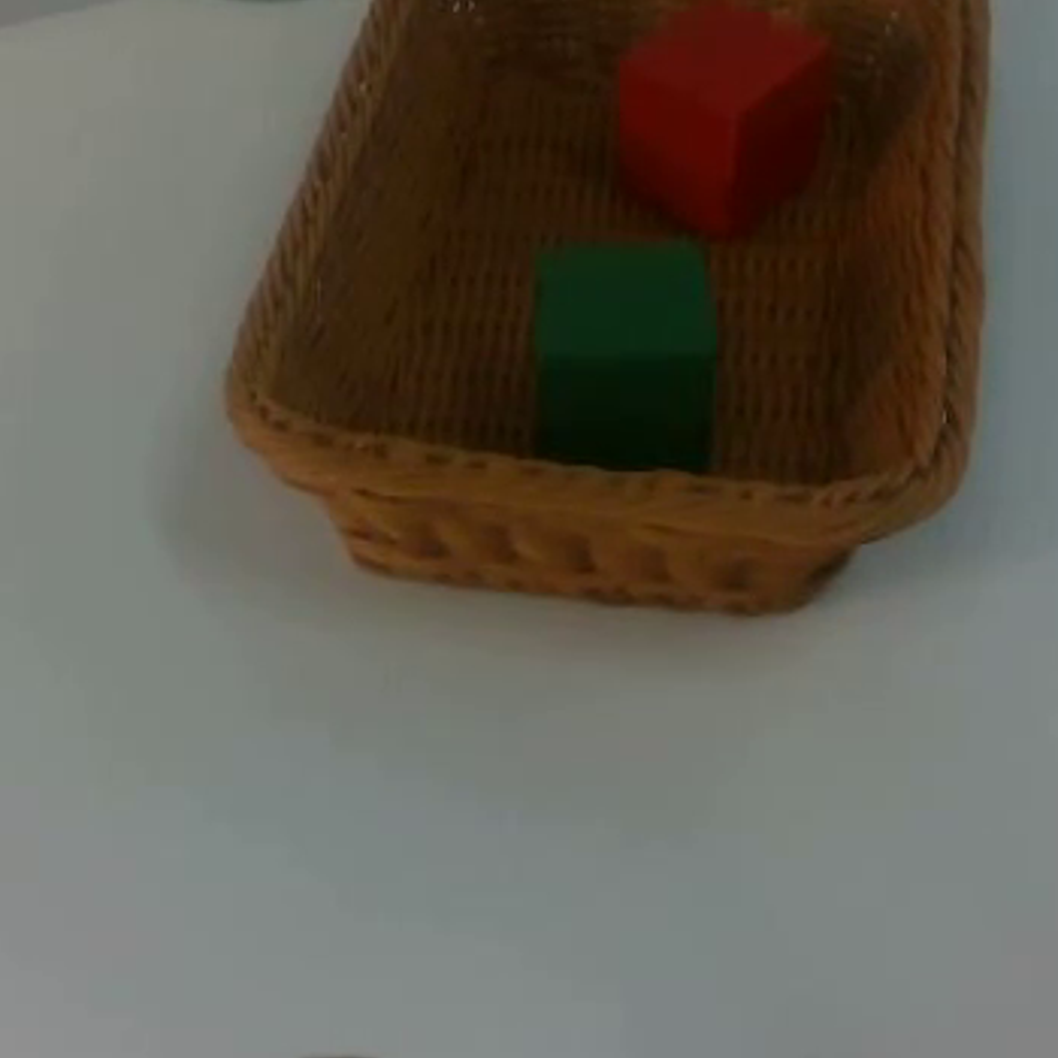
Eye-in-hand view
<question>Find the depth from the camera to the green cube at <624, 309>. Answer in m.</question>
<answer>around 0.507 m</answer>
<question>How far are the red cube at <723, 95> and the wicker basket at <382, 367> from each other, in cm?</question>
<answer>around 13.6 cm</answer>
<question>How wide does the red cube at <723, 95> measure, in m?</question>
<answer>around 0.072 m</answer>
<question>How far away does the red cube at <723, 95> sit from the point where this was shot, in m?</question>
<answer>around 0.576 m</answer>
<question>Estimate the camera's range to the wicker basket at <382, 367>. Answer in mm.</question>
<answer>around 564 mm</answer>
